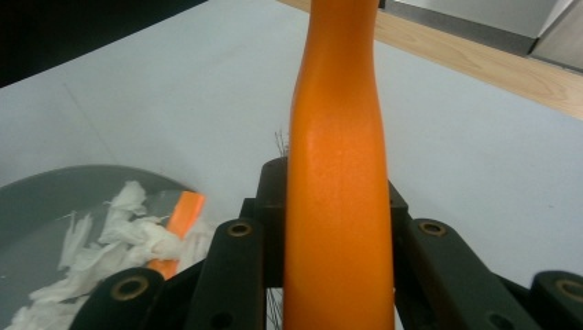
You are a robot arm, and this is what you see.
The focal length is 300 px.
Q1. Depth estimate for the orange handle located at (x=337, y=179), please. (Unit: meters)
A1. 0.072 m.

Q2. From where this photo was taken, how far away is pixel (x=318, y=140) in meters?
A2. 0.076 m.

Q3. need distance the orange handle located at (x=337, y=179) to pixel (x=288, y=43)
(Unit: meters)
A3. 0.318 m.

Q4. So how far is pixel (x=44, y=52) from pixel (x=508, y=91) in meters?
A4. 0.528 m.

Q5. What is the depth value of pixel (x=508, y=91) in meters?
A5. 0.272 m.

Q6. Guess how far pixel (x=44, y=52) is from the lens. (Unit: meters)
A6. 0.377 m.

Q7. So which is further, pixel (x=277, y=37) or pixel (x=84, y=250)?
A7. Pixel (x=277, y=37).

